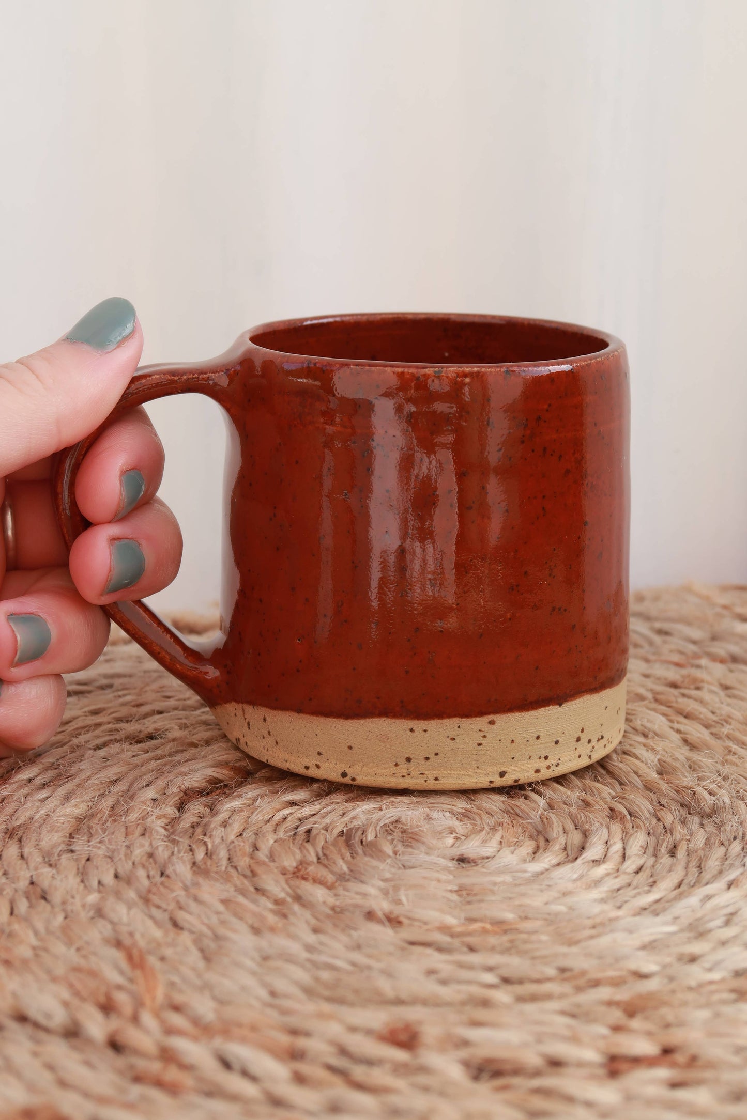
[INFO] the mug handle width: 4.3 centimeters
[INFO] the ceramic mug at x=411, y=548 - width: 9.6 centimeters
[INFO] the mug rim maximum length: 8.4 centimeters
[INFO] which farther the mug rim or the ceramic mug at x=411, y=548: the mug rim
